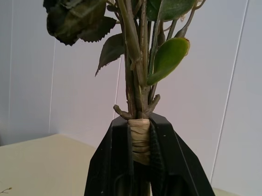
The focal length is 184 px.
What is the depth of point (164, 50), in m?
0.08
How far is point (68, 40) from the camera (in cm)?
7.4
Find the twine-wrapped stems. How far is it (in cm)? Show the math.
Position in the image: (139, 141)
Opposite edges: (138, 118), (138, 162)
Apparent span = 162 - 118 = 44 px
Real span ~ 1.9 cm
Depth = focal length * real span / apparent span = 184 * 1.9 / 44 = 7.9 cm
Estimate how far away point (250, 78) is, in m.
0.53
